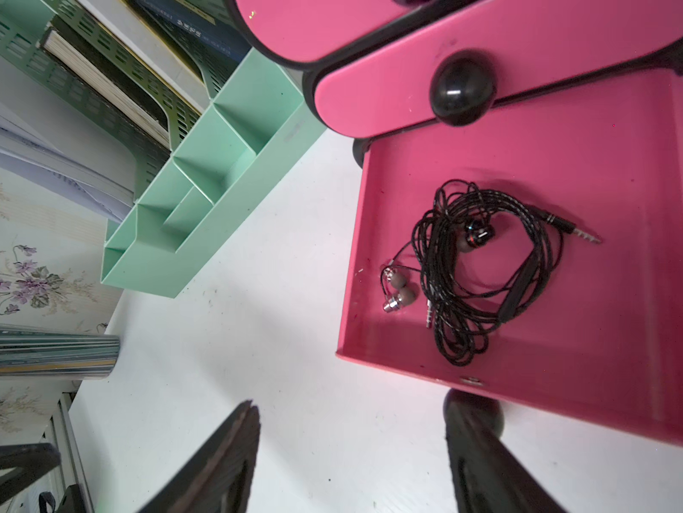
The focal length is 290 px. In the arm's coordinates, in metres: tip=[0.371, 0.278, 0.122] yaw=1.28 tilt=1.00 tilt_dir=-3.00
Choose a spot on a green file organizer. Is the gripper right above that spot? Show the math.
Green file organizer: at (257, 129)
Spot straight below the gripper: (447, 404)
Offset right in the image ≈ -0.184 m
Offset up in the image ≈ 0.283 m
Image right, in the arm's axes = (cos(yaw), sin(yaw)) = (cos(1.28), sin(1.28)) = (0.287, 0.958)
Image up, in the arm's axes = (-sin(yaw), cos(yaw)) = (-0.958, 0.287)
Move = offset right · image right + offset up · image up = -0.184 · (0.287, 0.958) + 0.283 · (-0.958, 0.287) = (-0.324, -0.095) m
New position = tip + move = (0.371, 0.278) + (-0.324, -0.095) = (0.047, 0.183) m
Length of the move = √((-0.324)² + (-0.095)²) = 0.338 m
Lined up (within 0.02 m)? 0.338 ≥ 0.02, so no
